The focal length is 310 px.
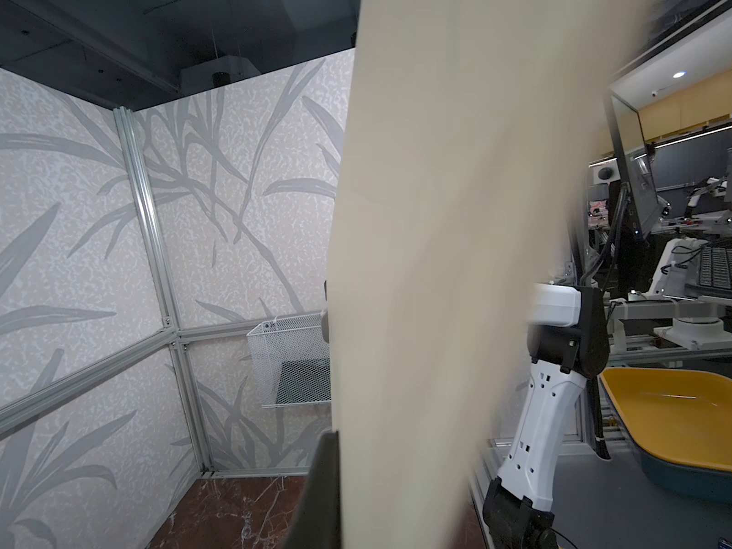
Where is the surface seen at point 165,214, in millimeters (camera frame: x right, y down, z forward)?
(-551, -153, 799)

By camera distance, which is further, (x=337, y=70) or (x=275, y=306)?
(x=275, y=306)

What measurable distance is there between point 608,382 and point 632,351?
38.8cm

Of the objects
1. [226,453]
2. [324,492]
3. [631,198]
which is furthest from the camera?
[226,453]

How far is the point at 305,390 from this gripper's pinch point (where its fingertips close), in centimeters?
69.0

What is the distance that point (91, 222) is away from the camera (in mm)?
645

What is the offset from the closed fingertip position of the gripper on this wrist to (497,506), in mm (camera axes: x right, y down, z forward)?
(204, 280, 391)

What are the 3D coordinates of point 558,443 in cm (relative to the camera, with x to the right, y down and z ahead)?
(28.3, 23.4, 48.3)

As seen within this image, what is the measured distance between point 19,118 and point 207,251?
420 millimetres

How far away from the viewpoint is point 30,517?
18.73 inches

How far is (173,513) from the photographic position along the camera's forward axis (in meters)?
0.71

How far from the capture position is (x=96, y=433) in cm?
59.9

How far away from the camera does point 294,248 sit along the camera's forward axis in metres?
0.79

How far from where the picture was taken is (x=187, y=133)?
0.76 metres

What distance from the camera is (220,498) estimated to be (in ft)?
2.42

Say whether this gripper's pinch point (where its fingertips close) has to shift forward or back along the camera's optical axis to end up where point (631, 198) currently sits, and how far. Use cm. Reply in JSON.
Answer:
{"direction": "forward", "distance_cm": 42.7}

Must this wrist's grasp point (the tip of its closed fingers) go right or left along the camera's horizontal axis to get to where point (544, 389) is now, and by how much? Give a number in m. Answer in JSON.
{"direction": "right", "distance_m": 0.274}

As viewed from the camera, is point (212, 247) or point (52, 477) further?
point (212, 247)

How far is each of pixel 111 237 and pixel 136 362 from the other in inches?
11.48

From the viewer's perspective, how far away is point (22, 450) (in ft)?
1.56

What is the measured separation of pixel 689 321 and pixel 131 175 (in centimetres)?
175.3

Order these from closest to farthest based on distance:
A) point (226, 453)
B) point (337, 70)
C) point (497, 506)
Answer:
point (497, 506) < point (337, 70) < point (226, 453)

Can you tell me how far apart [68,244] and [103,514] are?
0.53 metres

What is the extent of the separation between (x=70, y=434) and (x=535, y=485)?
0.82 metres

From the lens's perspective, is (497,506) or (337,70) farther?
(337,70)

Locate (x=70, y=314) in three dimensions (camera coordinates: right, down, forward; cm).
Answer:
(-60.5, 7.7, 57.9)

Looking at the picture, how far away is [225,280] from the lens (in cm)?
81.8
